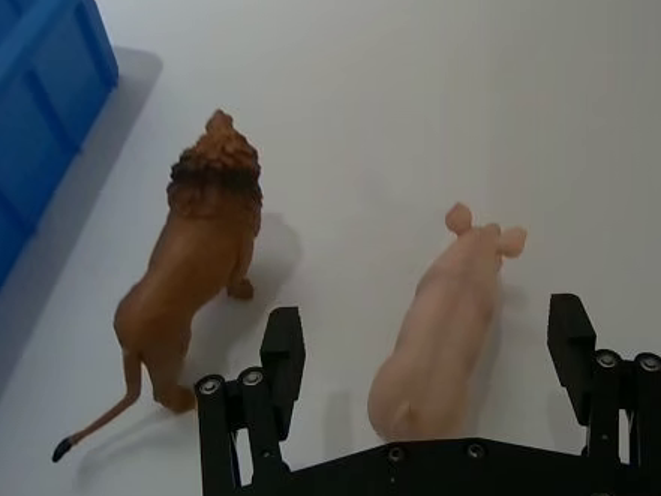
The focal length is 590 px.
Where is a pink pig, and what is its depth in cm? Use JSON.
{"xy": [418, 397], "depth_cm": 18.6}
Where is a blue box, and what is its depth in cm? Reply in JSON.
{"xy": [23, 56], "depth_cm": 22.5}
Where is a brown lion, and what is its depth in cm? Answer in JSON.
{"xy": [203, 252], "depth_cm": 20.0}
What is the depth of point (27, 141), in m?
0.240
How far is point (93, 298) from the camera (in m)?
0.237
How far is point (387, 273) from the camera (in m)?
0.255
